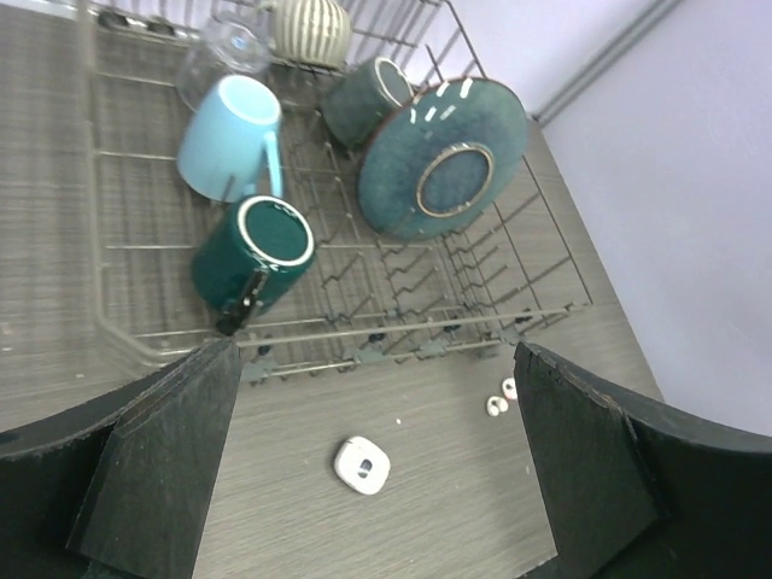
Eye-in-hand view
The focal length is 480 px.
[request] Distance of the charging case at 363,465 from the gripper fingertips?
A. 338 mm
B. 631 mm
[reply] A. 338 mm
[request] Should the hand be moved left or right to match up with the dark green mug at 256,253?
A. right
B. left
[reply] B. left
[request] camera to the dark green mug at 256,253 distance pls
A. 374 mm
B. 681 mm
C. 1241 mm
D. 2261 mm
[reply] A. 374 mm
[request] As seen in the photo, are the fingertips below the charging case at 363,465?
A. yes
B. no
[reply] B. no
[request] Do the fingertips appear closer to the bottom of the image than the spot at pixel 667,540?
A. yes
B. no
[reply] B. no
